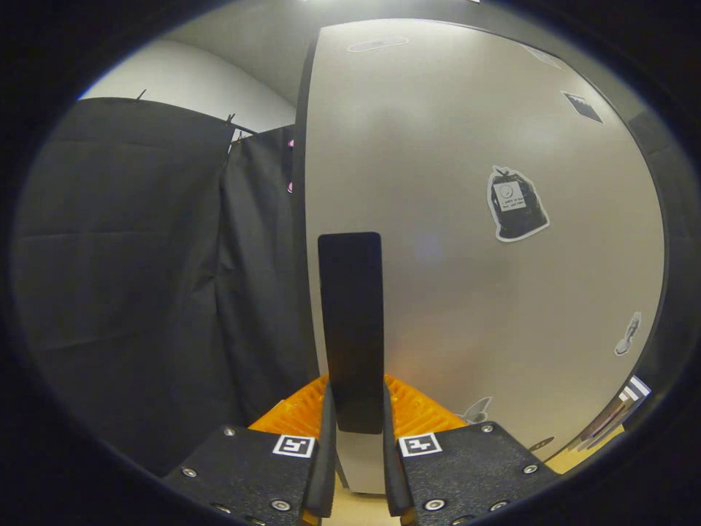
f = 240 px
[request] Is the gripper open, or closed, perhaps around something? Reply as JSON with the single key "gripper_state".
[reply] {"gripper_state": "closed around something"}
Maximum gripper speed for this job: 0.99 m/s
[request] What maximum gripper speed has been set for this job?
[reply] 0.99 m/s
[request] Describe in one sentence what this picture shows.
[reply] A wide-angle view shows a two-fingered gripper with orange parts at a dark upright bar in front of a pale panel with stickers on it, with black curtains hanging to the left.
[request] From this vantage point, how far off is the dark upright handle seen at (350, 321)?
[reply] About 4.6 inches
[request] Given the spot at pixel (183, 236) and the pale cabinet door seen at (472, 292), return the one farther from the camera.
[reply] The spot at pixel (183, 236)
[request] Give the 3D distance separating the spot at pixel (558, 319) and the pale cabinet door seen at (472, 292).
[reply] About 3.1 inches
